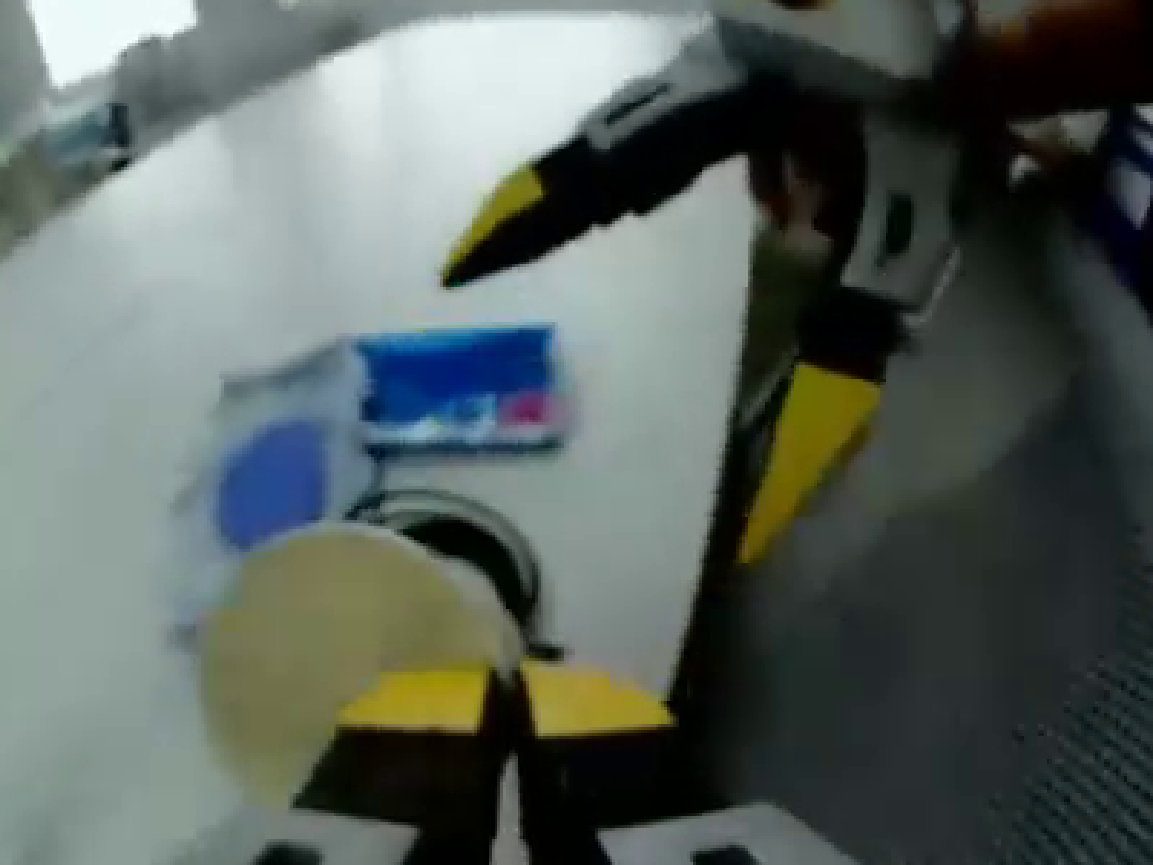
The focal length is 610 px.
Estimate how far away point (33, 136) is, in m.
2.16
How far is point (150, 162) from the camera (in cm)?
105.4
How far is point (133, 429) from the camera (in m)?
0.43
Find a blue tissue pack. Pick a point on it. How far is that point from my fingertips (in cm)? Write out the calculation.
Where the fingertips would meet: at (485, 647), depth ≈ 12.4 cm
Blue tissue pack: at (449, 389), depth ≈ 38.5 cm
Forward = object depth − fingertip depth = 38.5 − 12.4 = 26.1 cm
Right of the fingertips ≈ -2.7 cm
Down from the fingertips ≈ -6.4 cm
Distance = √(forward² + right² + down²) = √(26.1² + (-2.7)² + (-6.4)²) = 27.0 cm
